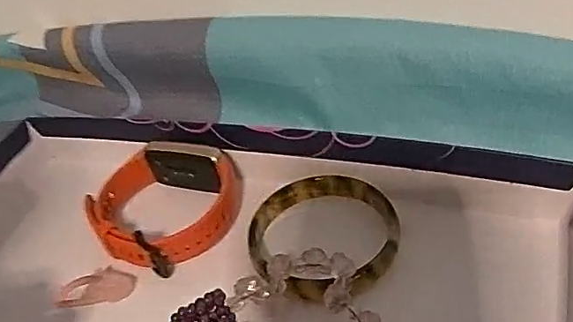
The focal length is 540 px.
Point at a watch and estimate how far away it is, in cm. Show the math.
Position in the image: (171, 164)
Edges: (111, 256), (225, 154)
Apparent size = sqrt((225 - 111)^2 + (256 - 154)^2) = 153 px
True size: about 6.8 cm
Distance = focal length * true size / apparent size = 540 * 6.8 / 153 = 24.0 cm
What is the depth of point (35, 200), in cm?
29.3
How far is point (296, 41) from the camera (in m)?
0.277
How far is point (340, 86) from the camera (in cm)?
27.6
